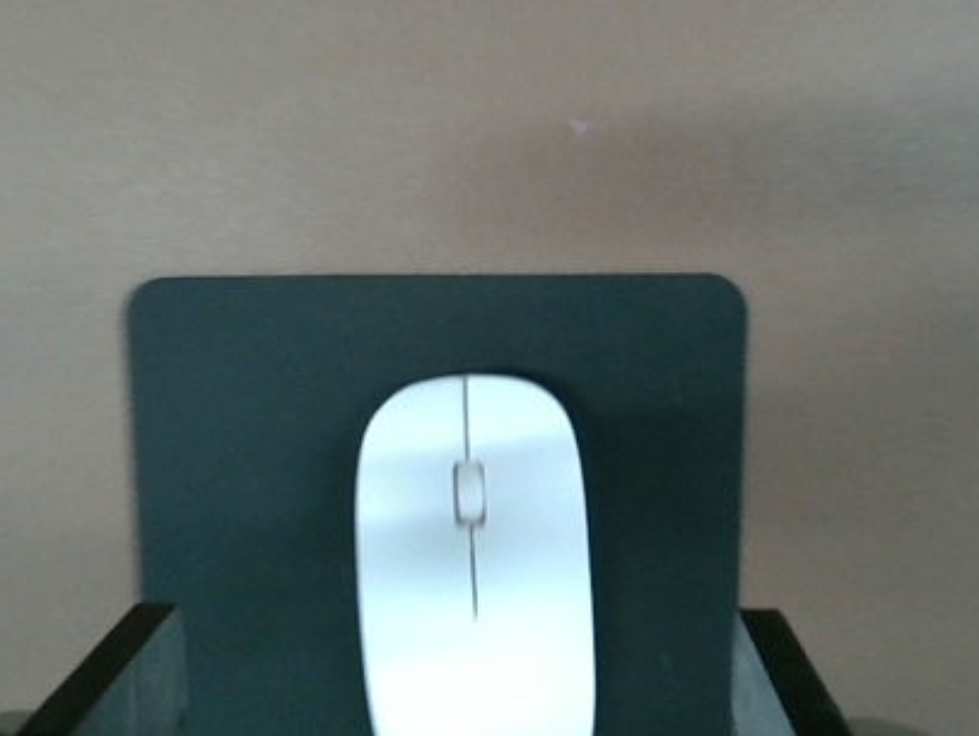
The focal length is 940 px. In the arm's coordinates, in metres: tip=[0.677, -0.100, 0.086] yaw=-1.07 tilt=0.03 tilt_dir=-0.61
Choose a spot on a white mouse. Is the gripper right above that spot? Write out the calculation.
White mouse: at (469, 500)
Going straight down, the gripper lands at: (467, 539)
Gap right in the image ~ 0.001 m
Gap up in the image ~ 0.010 m
Image right, in the arm's axes = (cos(yaw), sin(yaw)) = (cos(-1.07), sin(-1.07)) = (0.480, -0.877)
Image up, in the arm's axes = (-sin(yaw), cos(yaw)) = (0.877, 0.480)
Move = gap right * image right + gap up * image up = 0.001 * (0.480, -0.877) + 0.010 * (0.877, 0.480) = (0.009, 0.004) m
Goal = tip + move = (0.677, -0.100) + (0.009, 0.004) = (0.686, -0.096) m
Length of the move = sqrt(0.009**2 + 0.004**2) = 0.010 m
Lined up (within 0.02 m)? 0.010 < 0.02, so yes
